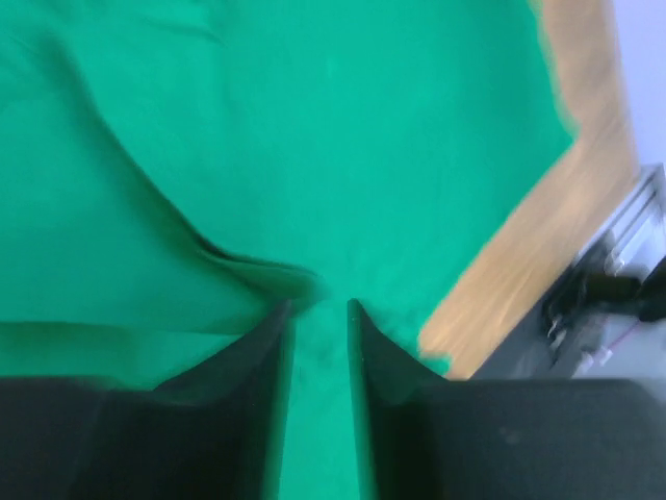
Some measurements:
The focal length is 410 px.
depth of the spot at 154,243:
215 mm
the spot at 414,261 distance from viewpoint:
339 mm
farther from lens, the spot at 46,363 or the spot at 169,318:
the spot at 169,318
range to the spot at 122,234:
206 mm
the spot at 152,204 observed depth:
214 mm
